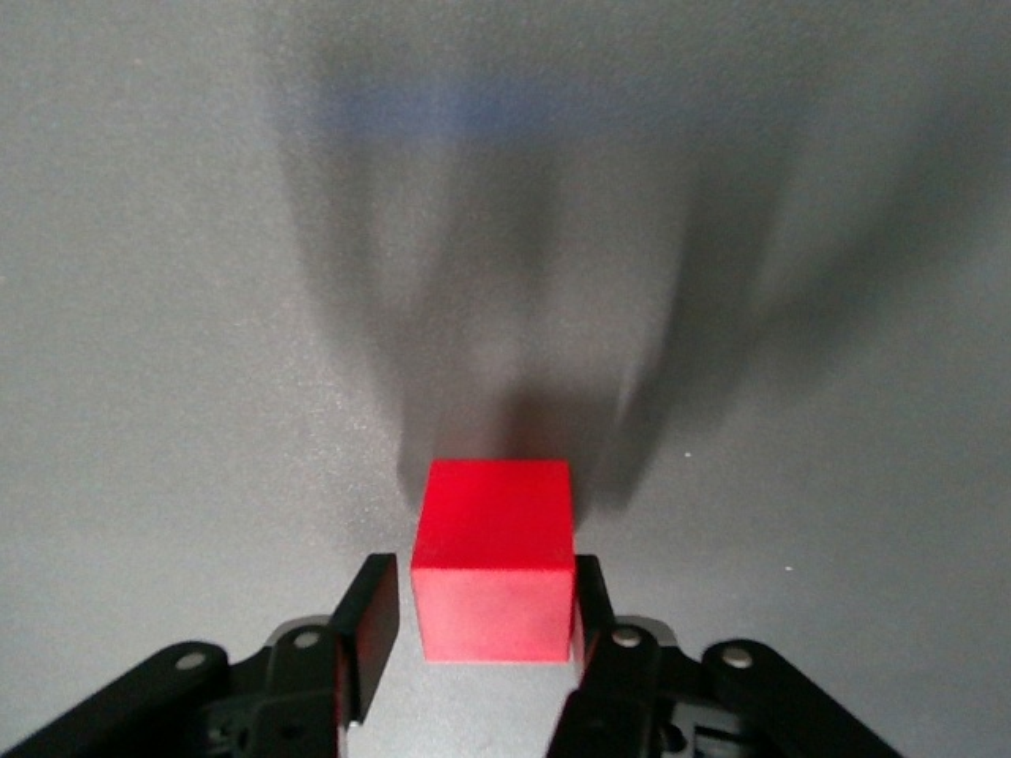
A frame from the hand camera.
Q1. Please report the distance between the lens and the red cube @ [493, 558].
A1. about 0.133 metres

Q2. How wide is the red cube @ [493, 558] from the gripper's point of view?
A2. about 0.035 metres

